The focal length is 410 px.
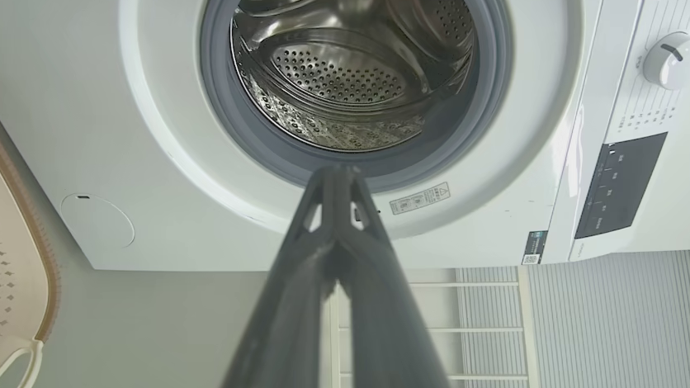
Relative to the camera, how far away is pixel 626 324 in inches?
68.00

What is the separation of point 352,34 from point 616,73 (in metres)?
0.50

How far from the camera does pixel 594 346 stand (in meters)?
1.74

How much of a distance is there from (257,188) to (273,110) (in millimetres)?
110

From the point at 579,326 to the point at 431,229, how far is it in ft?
5.14

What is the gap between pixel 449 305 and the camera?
1874 mm

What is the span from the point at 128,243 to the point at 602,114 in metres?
0.67

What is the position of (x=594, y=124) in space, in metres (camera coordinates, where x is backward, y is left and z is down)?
(-0.452, -0.281, -0.078)

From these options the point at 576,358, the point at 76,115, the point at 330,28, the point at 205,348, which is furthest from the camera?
the point at 576,358

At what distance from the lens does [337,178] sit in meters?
0.09

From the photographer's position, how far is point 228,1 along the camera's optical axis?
409 millimetres

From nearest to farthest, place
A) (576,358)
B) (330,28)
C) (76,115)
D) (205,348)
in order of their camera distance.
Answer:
(76,115) < (330,28) < (205,348) < (576,358)

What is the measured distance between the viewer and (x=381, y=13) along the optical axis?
0.76 meters

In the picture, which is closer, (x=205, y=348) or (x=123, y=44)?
(x=123, y=44)

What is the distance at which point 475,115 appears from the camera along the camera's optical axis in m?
0.47

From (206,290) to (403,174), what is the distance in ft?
2.66

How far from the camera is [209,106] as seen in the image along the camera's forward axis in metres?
0.49

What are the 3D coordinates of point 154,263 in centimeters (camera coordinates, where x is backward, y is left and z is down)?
(-66.4, 30.6, 11.2)

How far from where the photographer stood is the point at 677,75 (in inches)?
15.78

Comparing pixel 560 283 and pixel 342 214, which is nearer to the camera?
pixel 342 214

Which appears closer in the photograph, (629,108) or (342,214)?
(342,214)

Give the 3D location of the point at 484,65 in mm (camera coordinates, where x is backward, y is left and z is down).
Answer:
(-431, -151, -139)

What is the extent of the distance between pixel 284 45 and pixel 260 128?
1.211ft
